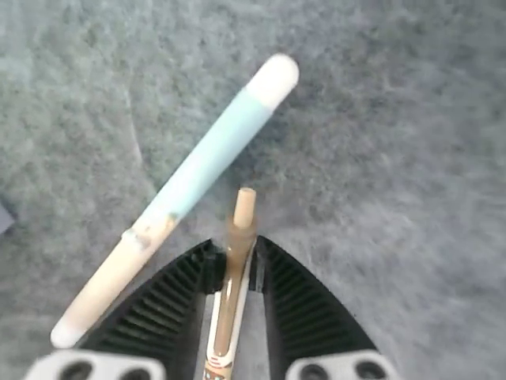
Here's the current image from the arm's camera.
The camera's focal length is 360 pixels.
required jaw opening for the light-blue pen at (251, 107) = 12 mm
measured depth of the tan pen at (231, 298) = 125 mm
